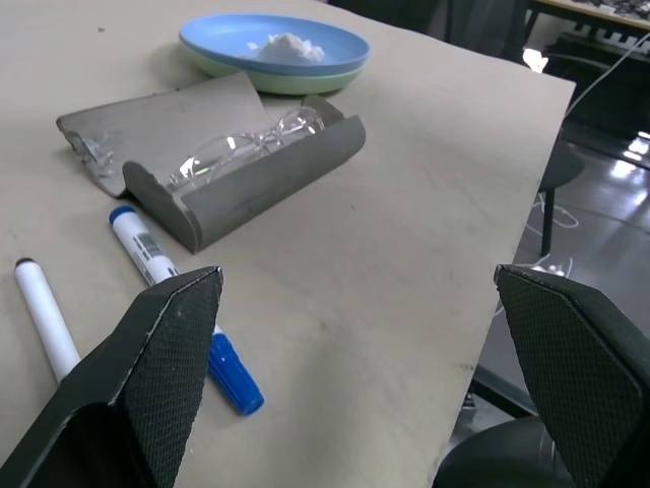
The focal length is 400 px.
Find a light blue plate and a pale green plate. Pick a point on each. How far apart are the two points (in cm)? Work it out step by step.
Light blue plate: at (341, 50), depth ≈ 37.2 cm
Pale green plate: at (213, 68), depth ≈ 29.6 cm
Gap in the image plane ≈ 11.1 cm
Depth gap = 37.2 - 29.6 = 7.6 cm
Straight-line distance = √(gap in the image plane² + depth gap²) = √(11.1² + 7.6²) = 13.5 cm
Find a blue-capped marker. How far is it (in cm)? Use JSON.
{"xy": [226, 370], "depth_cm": 11.9}
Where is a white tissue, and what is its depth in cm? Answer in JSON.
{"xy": [285, 48], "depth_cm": 30.5}
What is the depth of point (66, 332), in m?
0.124
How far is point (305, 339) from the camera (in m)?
0.144
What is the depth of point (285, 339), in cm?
14.3
